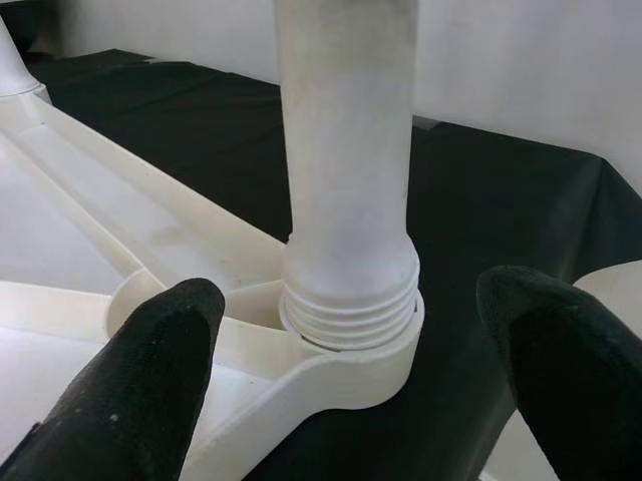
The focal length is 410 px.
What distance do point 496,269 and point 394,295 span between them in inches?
1.60

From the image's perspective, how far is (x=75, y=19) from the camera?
2.812 feet

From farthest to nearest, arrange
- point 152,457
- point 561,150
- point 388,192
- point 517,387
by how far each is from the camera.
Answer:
1. point 561,150
2. point 388,192
3. point 517,387
4. point 152,457

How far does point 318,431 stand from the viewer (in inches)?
6.11

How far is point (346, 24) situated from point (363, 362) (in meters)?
0.104

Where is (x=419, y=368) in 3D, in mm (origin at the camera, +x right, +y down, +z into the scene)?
(42, 56, 179)

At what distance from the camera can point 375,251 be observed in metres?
0.129

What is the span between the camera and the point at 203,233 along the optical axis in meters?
0.245

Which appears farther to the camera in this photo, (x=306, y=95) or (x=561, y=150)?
(x=561, y=150)

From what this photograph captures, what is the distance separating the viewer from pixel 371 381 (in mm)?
150

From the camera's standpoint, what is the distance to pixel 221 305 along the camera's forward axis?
0.102 m

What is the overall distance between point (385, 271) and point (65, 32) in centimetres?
104.0

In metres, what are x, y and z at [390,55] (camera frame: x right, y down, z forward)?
(0.016, -0.046, 0.100)

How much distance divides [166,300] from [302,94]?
0.202 ft

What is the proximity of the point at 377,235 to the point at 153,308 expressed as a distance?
0.234 feet

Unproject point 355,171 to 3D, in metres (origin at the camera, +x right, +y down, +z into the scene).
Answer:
(0.009, -0.019, 0.113)

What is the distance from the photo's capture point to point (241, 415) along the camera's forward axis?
0.120 m

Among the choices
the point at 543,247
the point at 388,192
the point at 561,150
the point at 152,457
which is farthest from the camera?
the point at 561,150

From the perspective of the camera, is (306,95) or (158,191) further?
(158,191)

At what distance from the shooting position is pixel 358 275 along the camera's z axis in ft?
0.432

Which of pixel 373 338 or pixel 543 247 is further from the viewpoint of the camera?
pixel 543 247

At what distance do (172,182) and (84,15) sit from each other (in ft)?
2.753

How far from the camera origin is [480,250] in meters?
0.258
